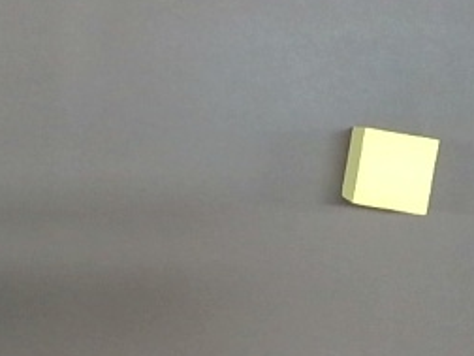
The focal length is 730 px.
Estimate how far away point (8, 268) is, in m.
0.657
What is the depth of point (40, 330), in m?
0.657
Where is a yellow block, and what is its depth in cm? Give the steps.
Location: (390, 166)
Opposite edges: (348, 163), (432, 177)
Size in pixels = √((432 - 348)² + (177 - 163)²) = 85 px
Actual size ≈ 6.7 cm
Distance from the camera = focal length × actual size / size in pixels = 730 × 6.7 / 85 = 57.5 cm
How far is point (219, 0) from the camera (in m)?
0.645
